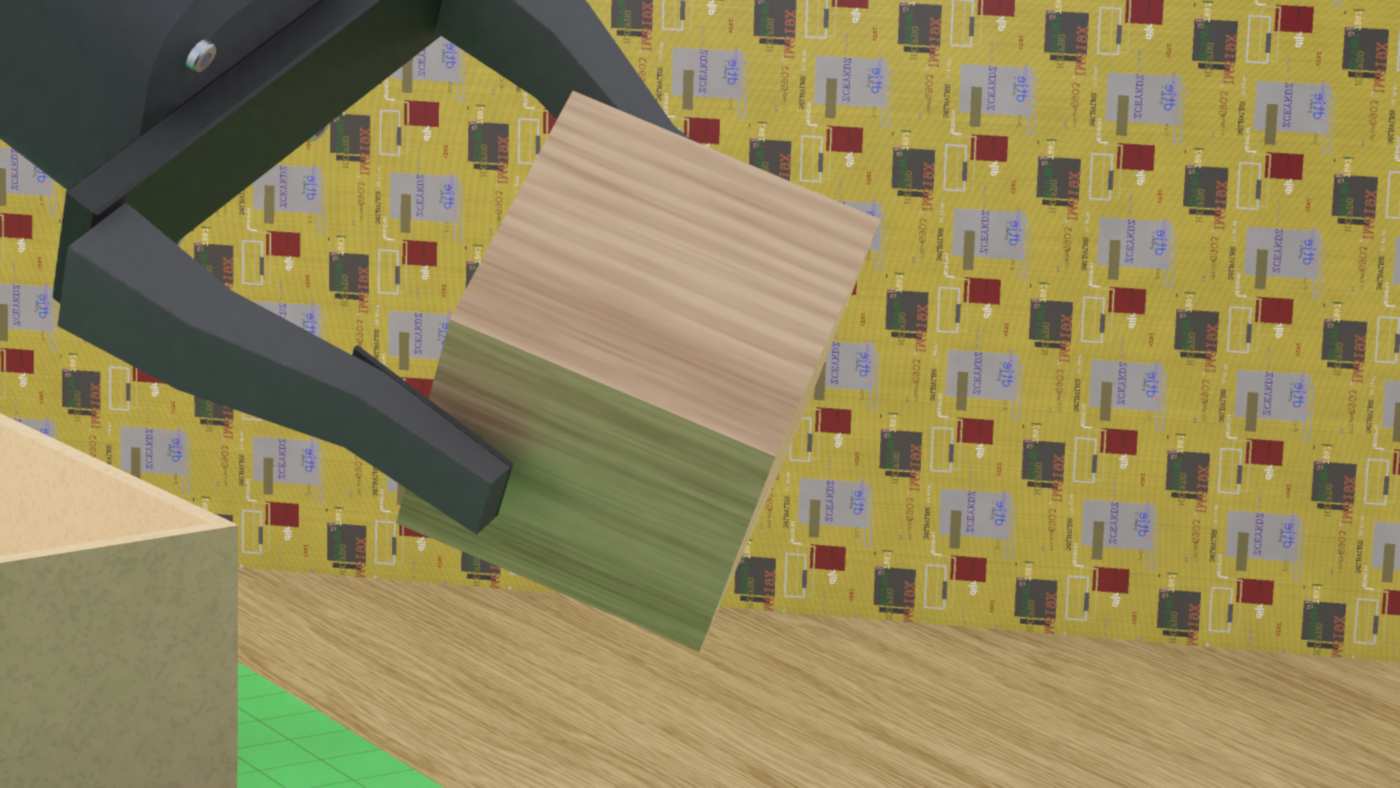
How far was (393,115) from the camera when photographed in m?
4.491

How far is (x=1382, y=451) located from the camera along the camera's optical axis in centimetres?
437.2

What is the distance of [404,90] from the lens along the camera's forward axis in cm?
448.2

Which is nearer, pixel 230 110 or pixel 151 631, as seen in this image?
pixel 230 110

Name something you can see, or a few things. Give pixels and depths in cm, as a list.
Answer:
- block (641, 363): 51.6 cm

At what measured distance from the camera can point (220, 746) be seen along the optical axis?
3.439ft

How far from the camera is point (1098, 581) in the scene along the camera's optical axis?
446.8 centimetres

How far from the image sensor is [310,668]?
4.278 metres

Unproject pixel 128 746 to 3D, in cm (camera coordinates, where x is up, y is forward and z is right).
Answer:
(-9.6, 103.0, -15.6)

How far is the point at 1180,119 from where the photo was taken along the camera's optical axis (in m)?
4.326

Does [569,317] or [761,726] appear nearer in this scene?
[569,317]

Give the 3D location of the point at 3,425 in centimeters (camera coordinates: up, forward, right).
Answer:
(-0.9, 113.5, -20.9)

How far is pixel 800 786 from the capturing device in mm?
3944

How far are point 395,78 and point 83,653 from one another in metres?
3.498

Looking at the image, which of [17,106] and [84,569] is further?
[84,569]

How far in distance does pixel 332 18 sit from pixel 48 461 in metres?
0.575

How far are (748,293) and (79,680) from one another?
52.6cm

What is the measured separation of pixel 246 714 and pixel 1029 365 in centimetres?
321.9
